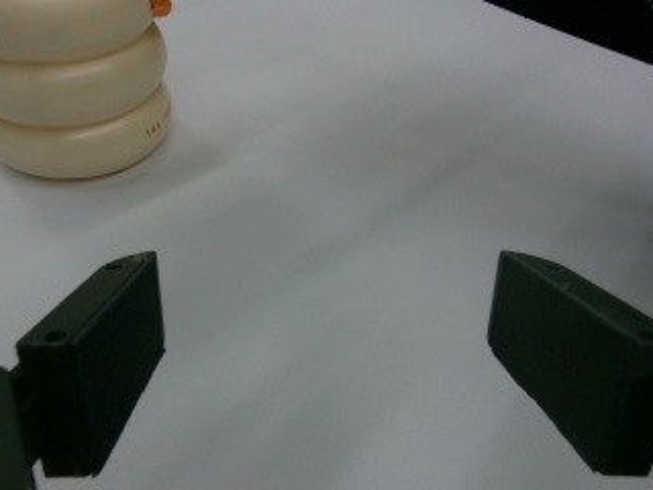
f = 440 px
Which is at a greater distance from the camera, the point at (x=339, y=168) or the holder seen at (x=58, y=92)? the point at (x=339, y=168)
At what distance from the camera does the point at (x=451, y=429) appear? about 17.5 centimetres
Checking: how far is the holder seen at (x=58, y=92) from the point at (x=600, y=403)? about 21.7 centimetres
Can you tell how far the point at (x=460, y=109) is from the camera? about 34.7 centimetres
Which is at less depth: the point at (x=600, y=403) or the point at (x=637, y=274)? the point at (x=600, y=403)
